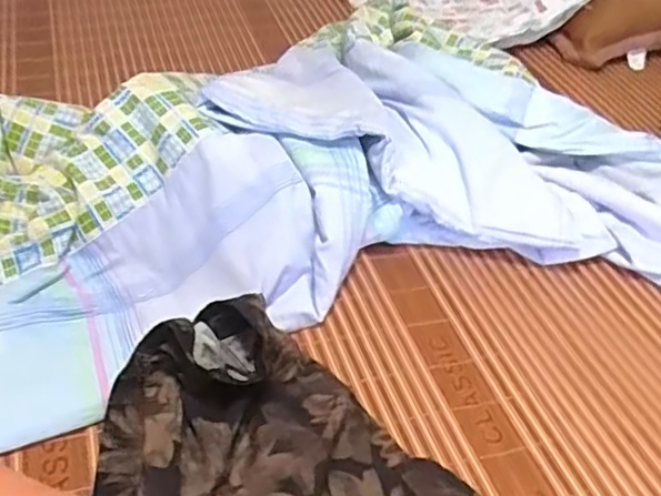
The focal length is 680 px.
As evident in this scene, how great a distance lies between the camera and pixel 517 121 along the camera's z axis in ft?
3.451

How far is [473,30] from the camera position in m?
1.326

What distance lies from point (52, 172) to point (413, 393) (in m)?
0.533

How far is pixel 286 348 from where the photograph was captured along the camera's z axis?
0.725m

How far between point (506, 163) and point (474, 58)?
0.310 metres

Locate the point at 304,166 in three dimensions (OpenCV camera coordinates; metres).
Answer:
(-0.034, -0.104, 0.884)

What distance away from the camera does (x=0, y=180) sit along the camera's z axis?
2.836 feet

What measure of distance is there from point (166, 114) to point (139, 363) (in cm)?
35.6

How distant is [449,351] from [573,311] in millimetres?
191

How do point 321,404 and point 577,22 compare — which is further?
point 577,22

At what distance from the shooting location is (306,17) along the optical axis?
4.816ft

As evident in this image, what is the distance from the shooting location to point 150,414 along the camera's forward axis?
2.205 ft

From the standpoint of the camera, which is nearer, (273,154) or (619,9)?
(273,154)

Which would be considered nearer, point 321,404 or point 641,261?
point 321,404

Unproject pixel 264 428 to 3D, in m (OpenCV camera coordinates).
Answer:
(-0.064, 0.174, 0.654)

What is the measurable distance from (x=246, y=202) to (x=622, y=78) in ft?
2.980

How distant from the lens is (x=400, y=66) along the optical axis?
105.9 centimetres

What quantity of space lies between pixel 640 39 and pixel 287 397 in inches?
43.61

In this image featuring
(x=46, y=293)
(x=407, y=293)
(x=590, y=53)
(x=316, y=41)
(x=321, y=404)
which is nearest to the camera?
(x=321, y=404)

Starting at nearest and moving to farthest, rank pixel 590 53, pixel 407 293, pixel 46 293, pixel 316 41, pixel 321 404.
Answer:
1. pixel 321 404
2. pixel 46 293
3. pixel 407 293
4. pixel 316 41
5. pixel 590 53

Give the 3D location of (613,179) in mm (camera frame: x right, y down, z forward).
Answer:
(408, -99, 1022)

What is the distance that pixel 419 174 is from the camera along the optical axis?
36.08 inches

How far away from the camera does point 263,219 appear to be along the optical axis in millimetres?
828
